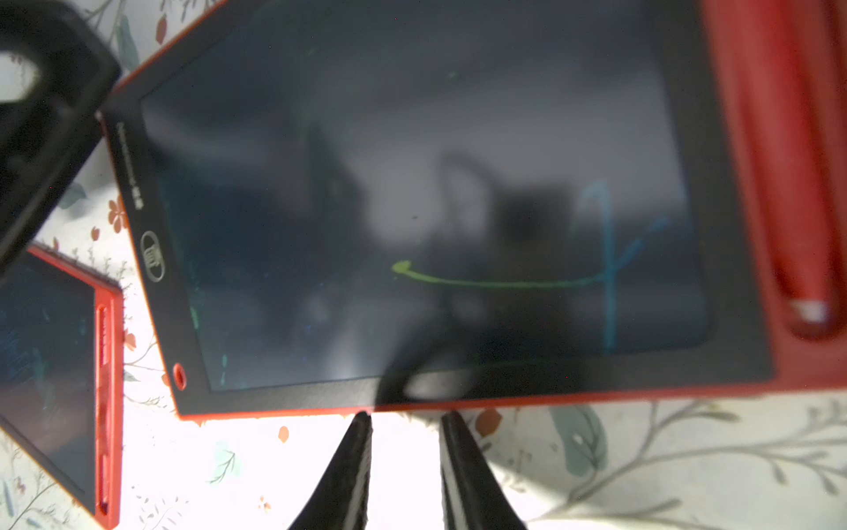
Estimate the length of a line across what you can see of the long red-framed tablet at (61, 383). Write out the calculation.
Physical size ~ 14.3 cm
Edge pixels: (61, 258), (61, 486)
Size in the image = 486 - 258 = 228 px
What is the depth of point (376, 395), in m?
0.100
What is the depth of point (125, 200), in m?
0.133
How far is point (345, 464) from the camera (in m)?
0.072
